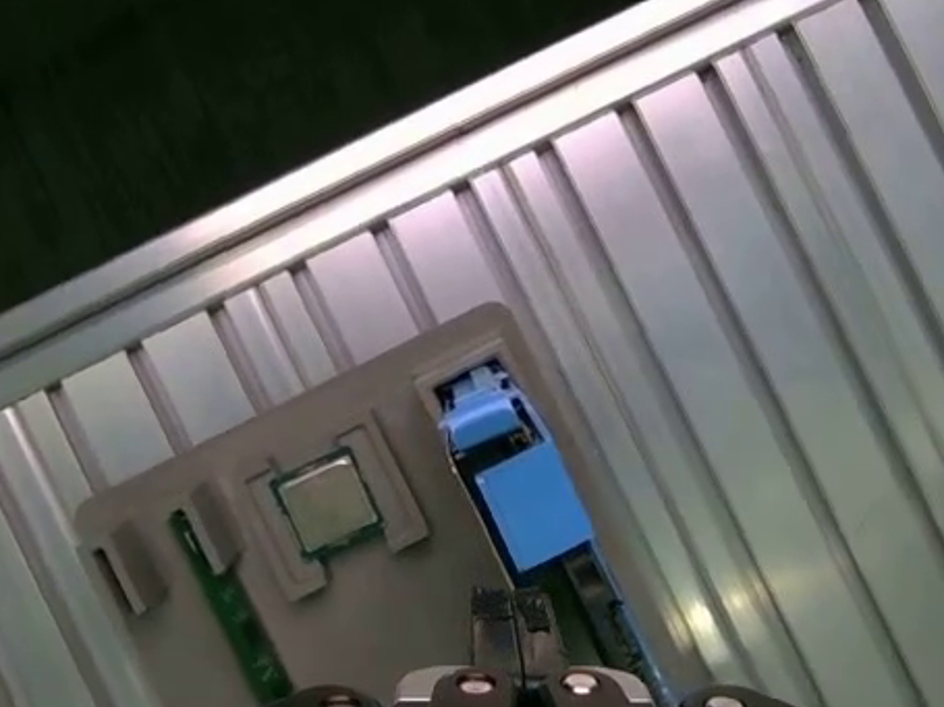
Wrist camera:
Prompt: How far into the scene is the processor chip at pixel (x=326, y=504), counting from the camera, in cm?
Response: 33.5 cm

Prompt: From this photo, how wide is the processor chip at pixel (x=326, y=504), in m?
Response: 0.033 m

